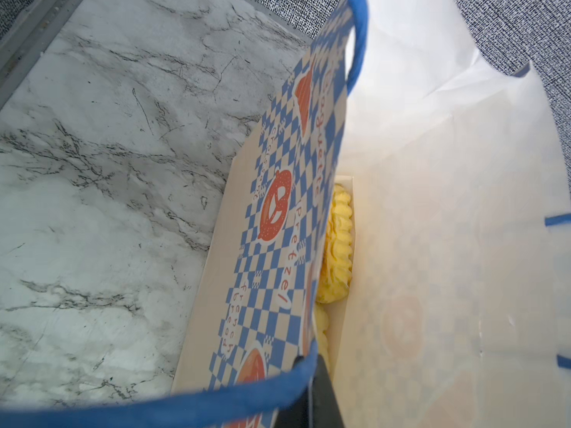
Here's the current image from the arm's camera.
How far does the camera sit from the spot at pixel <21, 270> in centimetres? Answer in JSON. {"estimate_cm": 25.0}
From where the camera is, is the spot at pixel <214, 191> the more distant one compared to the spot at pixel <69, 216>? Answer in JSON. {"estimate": true}
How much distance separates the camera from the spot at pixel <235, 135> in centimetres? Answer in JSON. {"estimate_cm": 36.7}
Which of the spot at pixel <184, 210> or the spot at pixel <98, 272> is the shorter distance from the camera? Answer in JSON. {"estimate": "spot at pixel <98, 272>"}
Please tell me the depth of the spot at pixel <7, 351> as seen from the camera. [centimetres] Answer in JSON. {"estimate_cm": 23.4}
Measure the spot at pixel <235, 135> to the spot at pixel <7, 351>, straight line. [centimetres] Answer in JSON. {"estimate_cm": 30.1}
